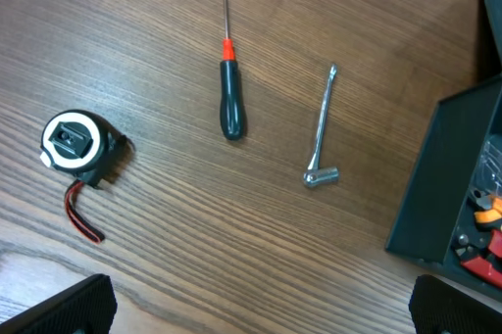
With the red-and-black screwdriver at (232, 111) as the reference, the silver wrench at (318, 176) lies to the right in the picture.
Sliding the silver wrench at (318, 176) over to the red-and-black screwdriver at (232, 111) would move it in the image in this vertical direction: up.
